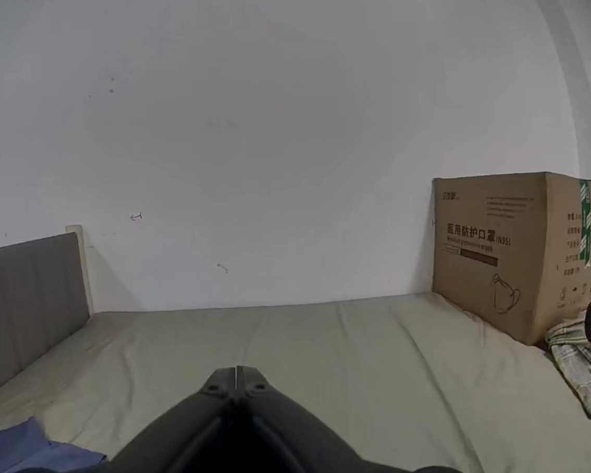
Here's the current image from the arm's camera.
1. Which is nearer to the camera, would you say: the spot at pixel (381, 76) or the spot at pixel (162, 451)?
A. the spot at pixel (381, 76)
B. the spot at pixel (162, 451)
B
2. If I'm looking through this camera, how far away is the spot at pixel (437, 268)?
A. 653 mm
B. 1257 mm
C. 339 mm
D. 176 mm
B
3. How far from the camera would you say the spot at pixel (286, 150) is?
A. 2211 mm
B. 1112 mm
C. 559 mm
D. 4396 mm
B
4. What's the depth to the spot at pixel (199, 70)?
A. 650 mm
B. 1020 mm
C. 2507 mm
D. 1599 mm
B
